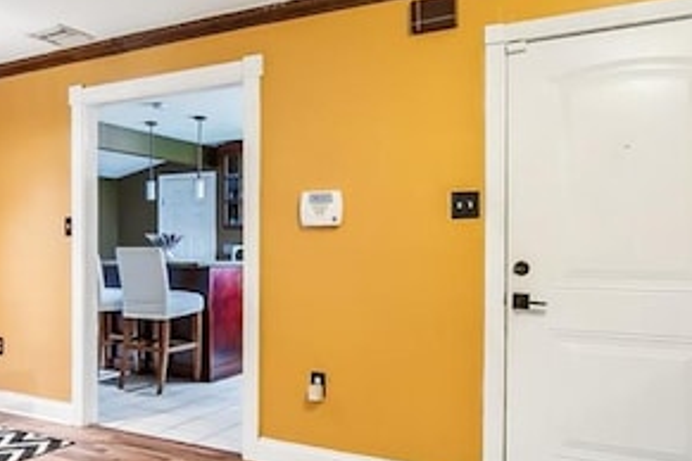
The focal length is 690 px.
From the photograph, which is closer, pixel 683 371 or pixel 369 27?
pixel 683 371

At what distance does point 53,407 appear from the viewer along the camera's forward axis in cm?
432

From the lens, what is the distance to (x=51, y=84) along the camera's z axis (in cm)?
441

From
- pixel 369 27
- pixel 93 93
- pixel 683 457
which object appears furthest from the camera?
pixel 93 93

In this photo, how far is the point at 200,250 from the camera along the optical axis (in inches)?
358

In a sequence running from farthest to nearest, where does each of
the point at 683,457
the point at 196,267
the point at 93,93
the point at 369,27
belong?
the point at 196,267 → the point at 93,93 → the point at 369,27 → the point at 683,457

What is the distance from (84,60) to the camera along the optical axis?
4.29m

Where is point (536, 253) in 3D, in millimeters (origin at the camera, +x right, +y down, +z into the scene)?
(786, 106, 3176)

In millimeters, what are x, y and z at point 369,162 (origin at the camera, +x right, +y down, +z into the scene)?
(89, -331, 3513)

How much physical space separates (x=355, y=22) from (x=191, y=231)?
6.07 metres

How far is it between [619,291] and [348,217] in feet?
4.07

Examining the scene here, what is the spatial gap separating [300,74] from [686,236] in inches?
75.0

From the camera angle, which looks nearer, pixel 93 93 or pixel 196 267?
pixel 93 93

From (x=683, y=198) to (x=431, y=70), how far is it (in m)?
1.18

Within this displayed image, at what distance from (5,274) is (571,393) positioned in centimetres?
367

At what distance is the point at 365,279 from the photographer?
350 centimetres

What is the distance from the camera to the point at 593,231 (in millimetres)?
3089

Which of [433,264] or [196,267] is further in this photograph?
[196,267]

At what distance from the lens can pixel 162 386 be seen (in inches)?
210

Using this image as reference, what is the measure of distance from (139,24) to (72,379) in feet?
7.54

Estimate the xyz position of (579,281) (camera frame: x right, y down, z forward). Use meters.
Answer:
(0.94, 0.22, 3.11)

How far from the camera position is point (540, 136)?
10.4ft

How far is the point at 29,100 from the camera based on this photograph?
4.48 metres
